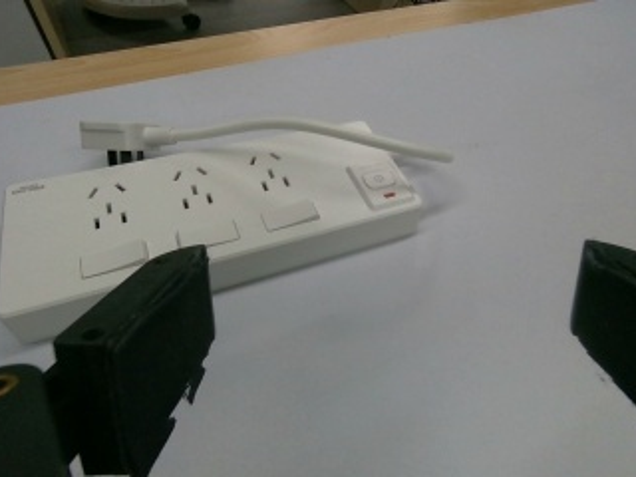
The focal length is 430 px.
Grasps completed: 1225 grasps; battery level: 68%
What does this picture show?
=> It shows a white power strip and its plug on a pale table, seen between the black fingers of a gripper.
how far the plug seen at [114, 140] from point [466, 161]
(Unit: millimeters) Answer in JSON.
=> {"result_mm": 232}
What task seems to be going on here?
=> A gripper with open jaws seems to be approaching a power strip, perhaps to handle it or its plug.
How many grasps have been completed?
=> 1225 grasps have been completed.
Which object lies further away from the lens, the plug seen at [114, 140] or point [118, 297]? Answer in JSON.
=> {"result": "plug seen at [114, 140]"}
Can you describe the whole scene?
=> A white power strip with three sets of sockets and switches lies on a pale tabletop, with a short white cable and plug resting across it. Two black gripper fingers reach in from the left and right edges. A light wooden edge runs along the far side of the table, with a dim floor beyond it.
